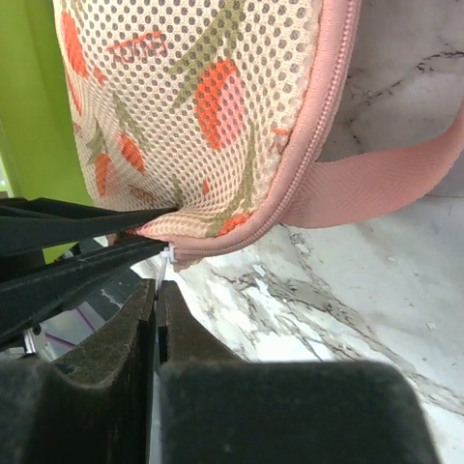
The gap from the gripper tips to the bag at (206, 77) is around 7 centimeters.
